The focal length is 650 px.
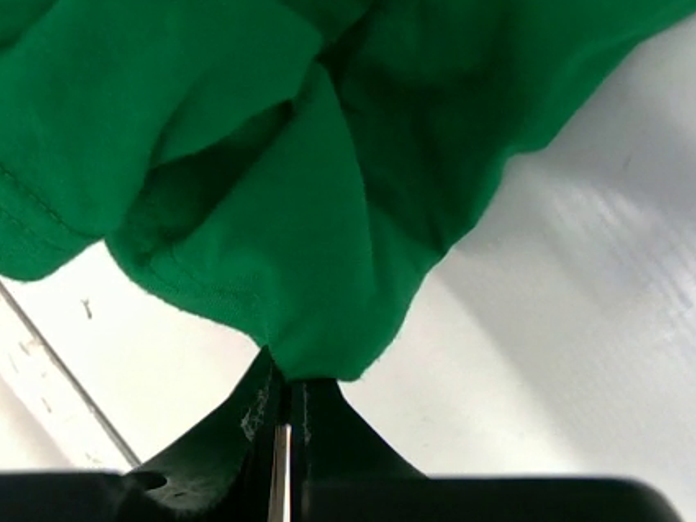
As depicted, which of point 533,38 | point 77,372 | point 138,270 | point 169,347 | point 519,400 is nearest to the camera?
point 138,270

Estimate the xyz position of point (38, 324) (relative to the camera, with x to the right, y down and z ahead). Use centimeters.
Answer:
(-20.2, 4.2, 41.1)

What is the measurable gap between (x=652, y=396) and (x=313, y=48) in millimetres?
143

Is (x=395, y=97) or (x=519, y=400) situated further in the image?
(x=519, y=400)

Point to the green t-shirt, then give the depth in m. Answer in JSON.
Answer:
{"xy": [282, 71], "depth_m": 0.127}

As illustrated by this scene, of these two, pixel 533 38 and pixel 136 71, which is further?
pixel 533 38

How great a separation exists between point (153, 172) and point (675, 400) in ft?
0.526

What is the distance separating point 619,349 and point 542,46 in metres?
0.094

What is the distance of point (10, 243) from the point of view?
0.112m

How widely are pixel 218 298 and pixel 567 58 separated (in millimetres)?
97

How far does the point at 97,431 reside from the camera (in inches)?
16.75

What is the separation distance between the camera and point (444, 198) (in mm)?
187

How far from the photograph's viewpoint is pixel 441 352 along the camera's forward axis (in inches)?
9.22

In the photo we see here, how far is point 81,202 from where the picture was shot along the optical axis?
10.9 centimetres

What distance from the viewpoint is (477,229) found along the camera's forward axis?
8.04 inches

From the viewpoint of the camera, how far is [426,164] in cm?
18.5

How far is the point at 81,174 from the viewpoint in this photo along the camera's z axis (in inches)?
4.23

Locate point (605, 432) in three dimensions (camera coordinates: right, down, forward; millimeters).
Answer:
(83, 55, 211)
